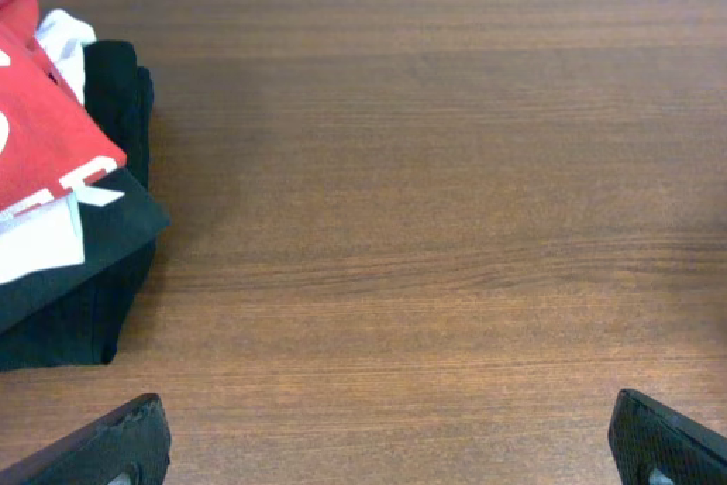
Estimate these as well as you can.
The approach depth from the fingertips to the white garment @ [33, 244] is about 17.3 centimetres.
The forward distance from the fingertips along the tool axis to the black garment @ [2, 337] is 16.8 centimetres.
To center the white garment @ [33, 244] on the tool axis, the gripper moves 21.4 centimetres left and 4.1 centimetres down.
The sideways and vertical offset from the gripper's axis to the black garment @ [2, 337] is 25.3 centimetres left and 10.5 centimetres down.
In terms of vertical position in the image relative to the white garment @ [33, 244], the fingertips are further down.
